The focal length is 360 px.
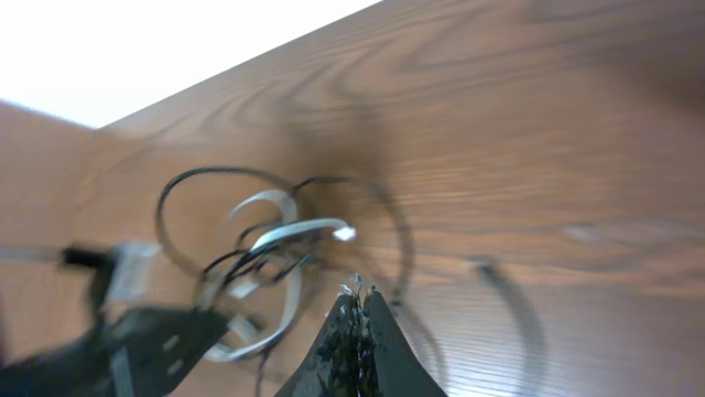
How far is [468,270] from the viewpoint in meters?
0.335

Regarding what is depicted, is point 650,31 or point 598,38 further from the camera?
point 598,38

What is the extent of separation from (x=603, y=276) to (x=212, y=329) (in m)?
0.333

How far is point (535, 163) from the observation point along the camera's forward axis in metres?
0.319

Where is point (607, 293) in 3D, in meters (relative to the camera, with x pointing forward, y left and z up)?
(0.272, -0.199, -0.075)

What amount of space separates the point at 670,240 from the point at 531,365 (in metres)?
0.140

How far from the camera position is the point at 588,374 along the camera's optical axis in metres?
0.269

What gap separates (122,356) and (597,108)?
1.388 ft

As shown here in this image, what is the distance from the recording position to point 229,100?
61.9cm

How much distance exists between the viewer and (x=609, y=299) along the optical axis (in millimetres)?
271

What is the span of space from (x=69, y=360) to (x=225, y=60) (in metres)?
0.507

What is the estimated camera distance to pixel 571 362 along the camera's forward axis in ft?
0.909

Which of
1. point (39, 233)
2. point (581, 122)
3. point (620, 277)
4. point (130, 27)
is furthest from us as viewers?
point (39, 233)

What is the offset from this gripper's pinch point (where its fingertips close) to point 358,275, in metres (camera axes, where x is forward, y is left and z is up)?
(0.309, -0.011, -0.053)

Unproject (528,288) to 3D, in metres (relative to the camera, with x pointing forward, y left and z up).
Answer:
(0.304, -0.153, -0.078)

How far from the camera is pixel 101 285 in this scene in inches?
10.30

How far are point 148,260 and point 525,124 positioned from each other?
13.73 inches

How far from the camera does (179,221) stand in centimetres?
64.0

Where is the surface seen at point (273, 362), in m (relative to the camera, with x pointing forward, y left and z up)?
(0.452, 0.096, -0.210)

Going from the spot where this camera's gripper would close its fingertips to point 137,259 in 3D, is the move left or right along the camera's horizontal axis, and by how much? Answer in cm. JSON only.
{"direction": "left", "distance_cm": 16.4}

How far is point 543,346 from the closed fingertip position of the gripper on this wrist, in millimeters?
266

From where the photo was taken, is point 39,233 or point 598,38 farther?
point 39,233

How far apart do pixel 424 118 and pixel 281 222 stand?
0.234 metres

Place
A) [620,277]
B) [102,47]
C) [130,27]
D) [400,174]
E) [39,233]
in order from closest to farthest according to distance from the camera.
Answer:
[620,277]
[400,174]
[130,27]
[102,47]
[39,233]

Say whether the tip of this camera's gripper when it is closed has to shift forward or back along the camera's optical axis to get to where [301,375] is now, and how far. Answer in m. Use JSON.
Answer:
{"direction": "back", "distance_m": 0.034}

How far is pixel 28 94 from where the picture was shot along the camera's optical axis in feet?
2.615

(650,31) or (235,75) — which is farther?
(235,75)
